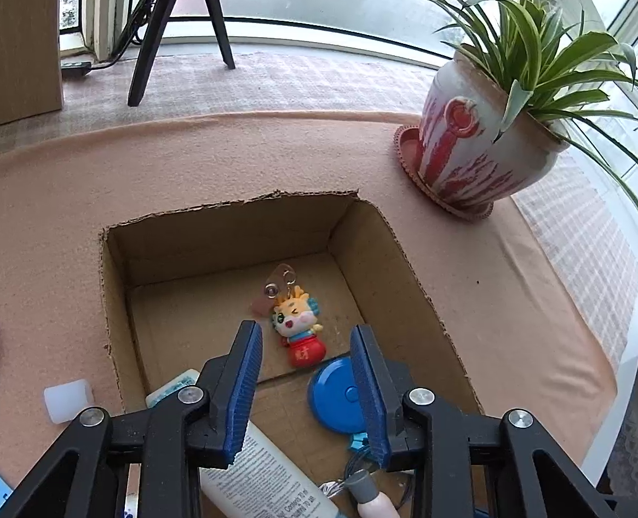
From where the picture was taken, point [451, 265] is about 31.4 cm away.
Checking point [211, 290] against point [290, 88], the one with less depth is point [211, 290].
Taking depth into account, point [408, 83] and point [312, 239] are 44.4 cm apart.
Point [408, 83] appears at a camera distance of 52.6 cm.
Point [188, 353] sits 18.6 cm from the camera.
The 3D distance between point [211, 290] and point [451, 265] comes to 22.6 cm.
